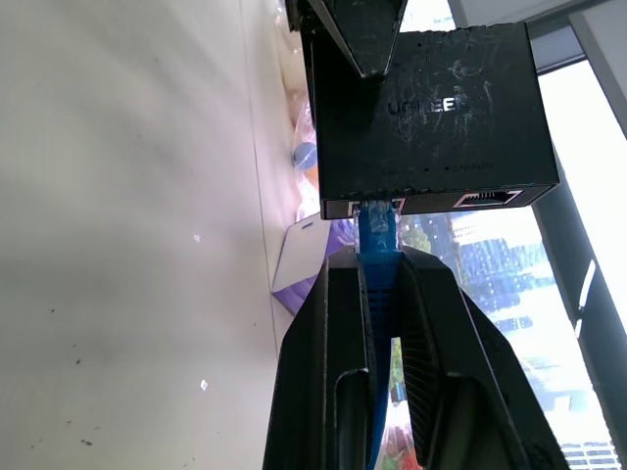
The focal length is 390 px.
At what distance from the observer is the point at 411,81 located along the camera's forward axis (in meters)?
0.10

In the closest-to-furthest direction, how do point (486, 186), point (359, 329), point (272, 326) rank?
point (359, 329) < point (486, 186) < point (272, 326)

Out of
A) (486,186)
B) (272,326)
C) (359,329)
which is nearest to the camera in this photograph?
(359,329)

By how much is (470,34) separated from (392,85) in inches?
1.04

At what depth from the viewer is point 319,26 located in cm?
10.5

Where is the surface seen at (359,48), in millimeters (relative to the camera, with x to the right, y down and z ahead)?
(12, -44, 92)

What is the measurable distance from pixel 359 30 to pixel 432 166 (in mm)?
36

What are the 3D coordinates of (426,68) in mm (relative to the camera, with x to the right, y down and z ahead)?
(31, -43, 100)

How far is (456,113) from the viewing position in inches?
3.77

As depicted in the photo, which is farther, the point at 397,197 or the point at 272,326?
the point at 272,326

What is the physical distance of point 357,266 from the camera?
8.5 centimetres

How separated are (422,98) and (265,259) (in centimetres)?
27.0

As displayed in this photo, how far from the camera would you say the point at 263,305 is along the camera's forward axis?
1.070ft

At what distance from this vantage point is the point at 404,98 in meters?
0.10

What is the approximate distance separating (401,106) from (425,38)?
0.02 m

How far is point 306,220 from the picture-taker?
42.4cm

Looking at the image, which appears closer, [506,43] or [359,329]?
[359,329]

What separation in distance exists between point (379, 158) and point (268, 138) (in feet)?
1.19

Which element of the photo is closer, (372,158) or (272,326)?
(372,158)

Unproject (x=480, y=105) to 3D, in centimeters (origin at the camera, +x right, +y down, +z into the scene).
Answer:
(4.3, -3.2, 9.6)

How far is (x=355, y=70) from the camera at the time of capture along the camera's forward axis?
9.7cm

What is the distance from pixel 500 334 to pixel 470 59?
2.81 inches

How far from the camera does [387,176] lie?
93mm
